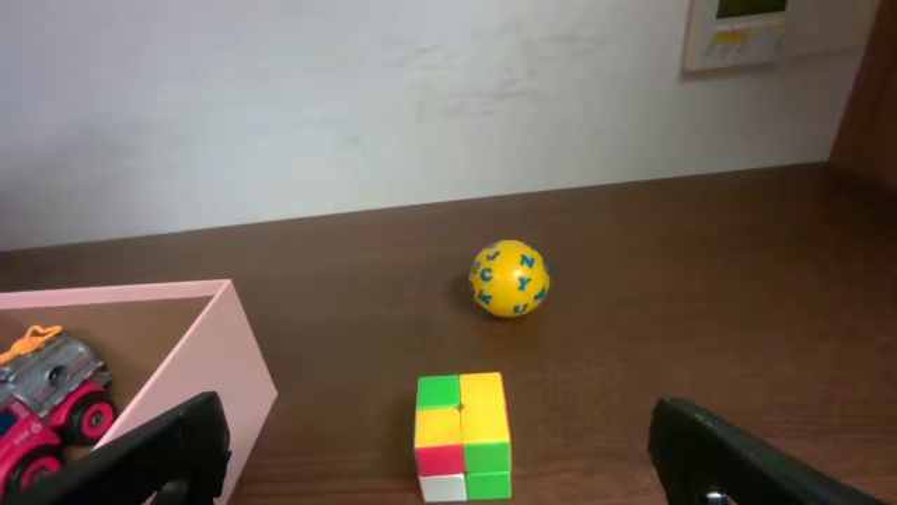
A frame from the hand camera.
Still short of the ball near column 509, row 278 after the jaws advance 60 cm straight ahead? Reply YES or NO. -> NO
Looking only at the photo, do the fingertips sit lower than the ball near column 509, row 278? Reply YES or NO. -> YES.
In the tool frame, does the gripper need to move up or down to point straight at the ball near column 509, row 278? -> Move the gripper down.
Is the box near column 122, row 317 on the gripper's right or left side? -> Left, as far as I can tell.
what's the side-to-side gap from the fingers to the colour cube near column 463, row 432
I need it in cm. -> That's 0.9 cm right.
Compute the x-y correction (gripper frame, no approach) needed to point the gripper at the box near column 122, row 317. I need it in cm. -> The gripper should go 20.9 cm left and 8.9 cm down.
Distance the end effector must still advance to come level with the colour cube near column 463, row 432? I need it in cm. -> 10.2 cm.
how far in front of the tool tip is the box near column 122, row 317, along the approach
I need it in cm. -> The box near column 122, row 317: 17.4 cm.
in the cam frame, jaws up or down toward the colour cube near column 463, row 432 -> That's a move down.
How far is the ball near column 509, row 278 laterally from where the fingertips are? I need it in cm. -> It comes to 4.9 cm right.
